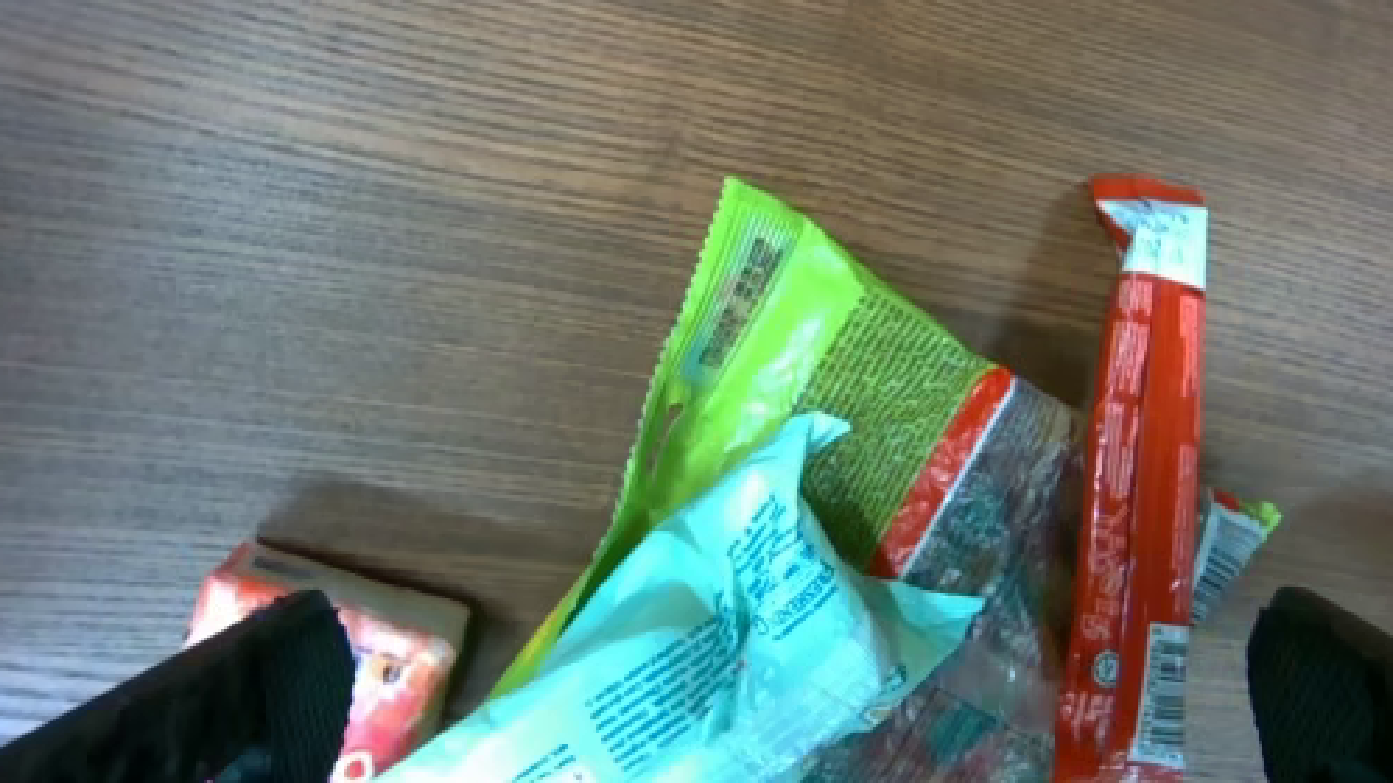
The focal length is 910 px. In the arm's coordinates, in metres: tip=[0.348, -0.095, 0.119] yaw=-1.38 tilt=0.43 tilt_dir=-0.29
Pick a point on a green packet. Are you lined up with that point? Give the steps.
Green packet: pixel (798, 336)
Going straight down, the gripper lands at: (692, 426)
Error right in the picture ≈ 0.024 m
Error up in the picture ≈ 0.021 m
Picture right, in the arm's axes = (cos(yaw), sin(yaw)) = (cos(-1.38), sin(-1.38)) = (0.190, -0.982)
Picture up, in the arm's axes = (-sin(yaw), cos(yaw)) = (0.982, 0.190)
Move = error right · picture right + error up · picture up = 0.024 · (0.190, -0.982) + 0.021 · (0.982, 0.190) = (0.025, -0.020) m
Target = tip + move = (0.348, -0.095) + (0.025, -0.020) = (0.373, -0.115) m
Length of the move = √(0.025² + (-0.020)²) = 0.032 m
Lined up (within 0.02 m)? 0.032 ≥ 0.02, so no
